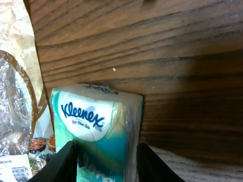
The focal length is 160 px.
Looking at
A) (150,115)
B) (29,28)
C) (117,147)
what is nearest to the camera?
(117,147)

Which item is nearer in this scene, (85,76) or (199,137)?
(199,137)

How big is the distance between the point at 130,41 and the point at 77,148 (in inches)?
2.71

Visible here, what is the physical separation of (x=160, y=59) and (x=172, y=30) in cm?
1.6

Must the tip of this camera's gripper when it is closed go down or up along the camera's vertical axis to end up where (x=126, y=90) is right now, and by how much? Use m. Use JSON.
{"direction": "up", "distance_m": 0.035}

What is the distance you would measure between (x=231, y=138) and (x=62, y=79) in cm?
11.5

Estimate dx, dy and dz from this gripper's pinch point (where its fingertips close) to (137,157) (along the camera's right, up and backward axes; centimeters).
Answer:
(1.5, -0.4, -0.2)

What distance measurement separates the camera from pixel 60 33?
4.71 inches

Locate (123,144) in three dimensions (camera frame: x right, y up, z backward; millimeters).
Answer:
(1, -27, -81)

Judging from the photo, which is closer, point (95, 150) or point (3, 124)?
point (95, 150)

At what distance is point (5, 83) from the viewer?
0.14m

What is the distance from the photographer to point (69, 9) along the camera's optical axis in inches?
4.40

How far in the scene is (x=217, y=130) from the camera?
8.7cm

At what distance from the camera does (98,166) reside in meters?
0.09

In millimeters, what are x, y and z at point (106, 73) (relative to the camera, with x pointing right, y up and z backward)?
(-10, 12, -109)

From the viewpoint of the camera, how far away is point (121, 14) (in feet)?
0.32

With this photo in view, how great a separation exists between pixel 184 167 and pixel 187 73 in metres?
0.06

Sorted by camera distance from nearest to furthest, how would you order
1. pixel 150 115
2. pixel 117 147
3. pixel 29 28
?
pixel 117 147
pixel 150 115
pixel 29 28

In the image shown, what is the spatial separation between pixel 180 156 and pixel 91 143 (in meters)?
0.05

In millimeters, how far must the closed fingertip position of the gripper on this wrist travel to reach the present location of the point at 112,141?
17

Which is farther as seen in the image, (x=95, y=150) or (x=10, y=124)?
(x=10, y=124)

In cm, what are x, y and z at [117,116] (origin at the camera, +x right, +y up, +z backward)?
(-0.2, -1.2, -7.8)

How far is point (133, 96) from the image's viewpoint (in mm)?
94

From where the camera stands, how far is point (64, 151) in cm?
7.7

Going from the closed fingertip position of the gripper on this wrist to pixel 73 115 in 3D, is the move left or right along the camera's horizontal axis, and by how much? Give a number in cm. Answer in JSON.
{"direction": "left", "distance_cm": 2.0}

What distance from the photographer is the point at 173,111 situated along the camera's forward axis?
0.312ft

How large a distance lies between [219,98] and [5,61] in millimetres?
154
